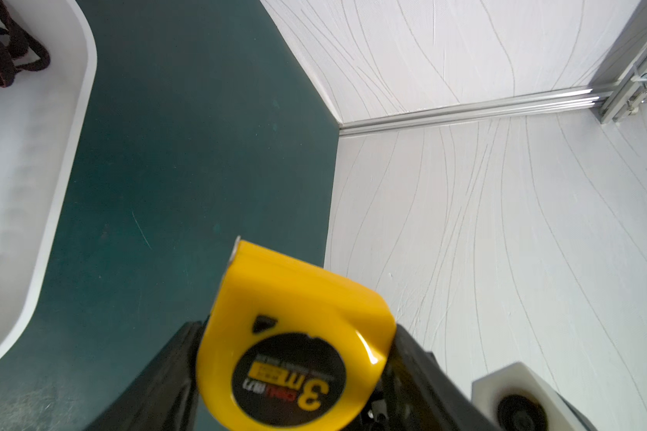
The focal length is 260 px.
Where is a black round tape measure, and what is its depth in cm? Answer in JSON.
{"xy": [289, 371], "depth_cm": 7.7}
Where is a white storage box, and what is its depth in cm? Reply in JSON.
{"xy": [0, 136], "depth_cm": 19.1}
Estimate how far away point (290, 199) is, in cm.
51.7
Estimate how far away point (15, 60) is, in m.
0.194
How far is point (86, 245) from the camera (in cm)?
23.3
